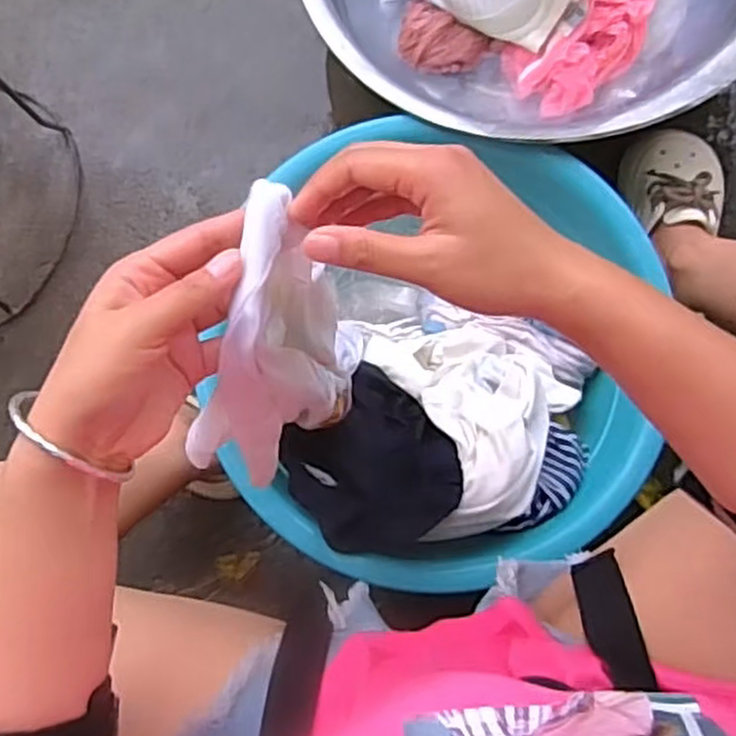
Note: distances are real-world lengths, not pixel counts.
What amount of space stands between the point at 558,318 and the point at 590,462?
1.424 feet

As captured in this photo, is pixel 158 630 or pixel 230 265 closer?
pixel 230 265

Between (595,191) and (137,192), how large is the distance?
0.55m

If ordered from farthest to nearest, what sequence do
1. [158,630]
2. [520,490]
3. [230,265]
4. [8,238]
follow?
1. [8,238]
2. [520,490]
3. [158,630]
4. [230,265]

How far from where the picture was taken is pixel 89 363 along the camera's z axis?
0.32 metres

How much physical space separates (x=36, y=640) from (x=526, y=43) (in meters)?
0.76

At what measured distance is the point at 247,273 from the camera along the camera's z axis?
1.155 feet

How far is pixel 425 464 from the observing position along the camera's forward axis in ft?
2.29

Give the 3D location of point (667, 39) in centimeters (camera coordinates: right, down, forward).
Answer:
(33.7, -37.5, 84.9)

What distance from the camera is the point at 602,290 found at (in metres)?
0.33

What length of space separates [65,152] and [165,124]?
13.3 cm

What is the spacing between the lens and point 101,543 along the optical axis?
353mm

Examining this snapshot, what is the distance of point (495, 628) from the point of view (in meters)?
0.48

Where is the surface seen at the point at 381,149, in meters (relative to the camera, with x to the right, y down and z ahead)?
(0.005, -0.102, 0.345)

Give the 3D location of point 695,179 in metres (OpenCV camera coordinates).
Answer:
(0.335, -0.197, 0.783)

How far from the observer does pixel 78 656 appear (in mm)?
345

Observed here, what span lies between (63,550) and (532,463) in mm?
464

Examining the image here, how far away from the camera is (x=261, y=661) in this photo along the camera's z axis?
19.09 inches

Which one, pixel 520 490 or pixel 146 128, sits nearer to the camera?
pixel 520 490

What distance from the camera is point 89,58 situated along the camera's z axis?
0.95m

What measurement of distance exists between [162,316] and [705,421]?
241mm

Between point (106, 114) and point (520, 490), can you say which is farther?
point (106, 114)

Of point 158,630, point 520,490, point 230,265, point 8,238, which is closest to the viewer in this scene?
point 230,265
